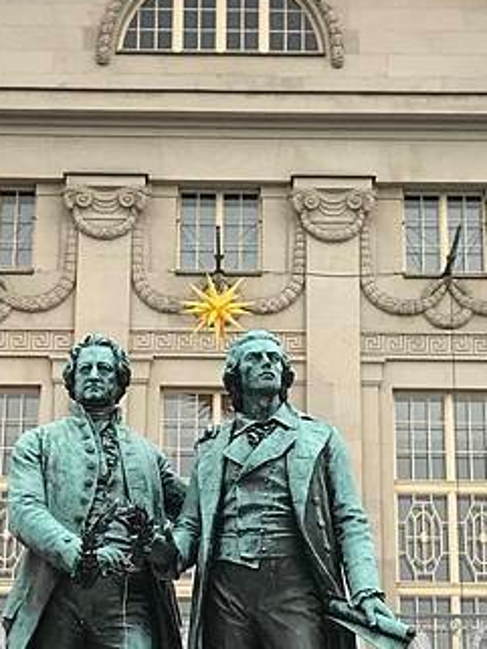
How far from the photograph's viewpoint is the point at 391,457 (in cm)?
2717

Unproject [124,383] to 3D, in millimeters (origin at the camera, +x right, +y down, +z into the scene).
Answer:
(-512, 252, 7952)

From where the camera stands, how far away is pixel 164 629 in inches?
291

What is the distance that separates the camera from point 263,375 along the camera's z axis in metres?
7.76

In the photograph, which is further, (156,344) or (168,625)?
(156,344)

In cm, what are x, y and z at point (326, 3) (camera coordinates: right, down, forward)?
(132, -511, 2953)

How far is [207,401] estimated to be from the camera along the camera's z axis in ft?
90.4

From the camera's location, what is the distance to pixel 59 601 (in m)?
7.33

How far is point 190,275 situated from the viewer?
92.3ft

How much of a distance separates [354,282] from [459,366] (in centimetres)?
204

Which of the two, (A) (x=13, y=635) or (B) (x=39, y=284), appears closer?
(A) (x=13, y=635)

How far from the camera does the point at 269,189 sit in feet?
94.5

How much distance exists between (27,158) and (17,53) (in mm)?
1790

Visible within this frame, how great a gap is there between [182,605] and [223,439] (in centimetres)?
1658

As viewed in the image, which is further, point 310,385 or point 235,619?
point 310,385

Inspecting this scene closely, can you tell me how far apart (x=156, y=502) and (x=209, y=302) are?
65.4 ft

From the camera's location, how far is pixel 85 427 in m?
7.74

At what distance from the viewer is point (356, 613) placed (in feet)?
23.5

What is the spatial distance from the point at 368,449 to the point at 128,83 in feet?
22.7

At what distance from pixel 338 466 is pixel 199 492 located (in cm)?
59

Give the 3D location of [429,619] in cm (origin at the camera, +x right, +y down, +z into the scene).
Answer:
(243, 385, 2413)
